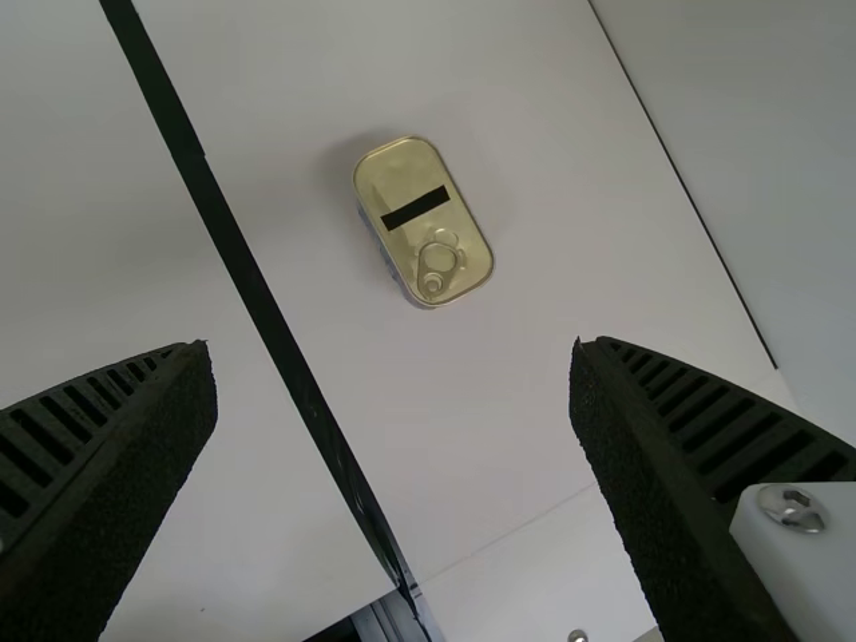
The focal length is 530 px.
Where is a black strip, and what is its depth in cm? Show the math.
Pixel: (435, 197)
Endpoints: (384, 224), (447, 192)
Span in pixels = √((447 - 384)² + (224 - 192)²) = 71 px
True span ≈ 4.3 cm
Distance from the camera = focal length × true span / span in pixels = 530 × 4.3 / 71 = 32.1 cm
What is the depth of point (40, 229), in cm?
32.5
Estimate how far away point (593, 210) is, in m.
0.378
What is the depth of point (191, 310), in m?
0.333
